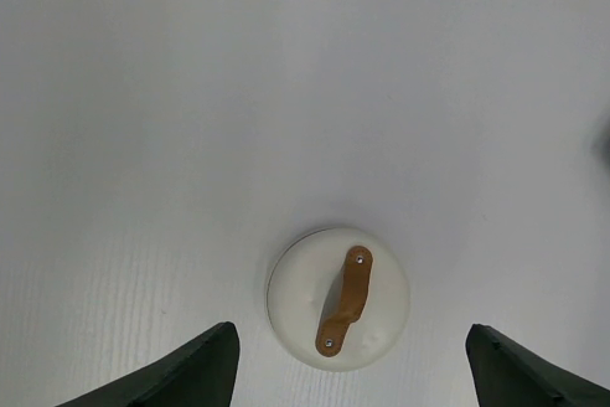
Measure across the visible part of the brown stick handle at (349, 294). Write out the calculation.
Actual size ≈ 8.3 cm
Edge pixels: (326, 356), (367, 248)
Apparent size = √((367 - 326)² + (356 - 248)²) = 116 px
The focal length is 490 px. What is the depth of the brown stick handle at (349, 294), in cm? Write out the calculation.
Depth = focal length × actual size / apparent size = 490 × 8.3 / 116 = 35.1 cm
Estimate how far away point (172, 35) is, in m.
0.335
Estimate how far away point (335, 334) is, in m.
0.343
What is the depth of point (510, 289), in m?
0.407
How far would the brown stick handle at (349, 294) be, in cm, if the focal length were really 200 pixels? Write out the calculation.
Depth = focal length × actual size / apparent size = 200 × 8.3 / 116 = 14.3 cm
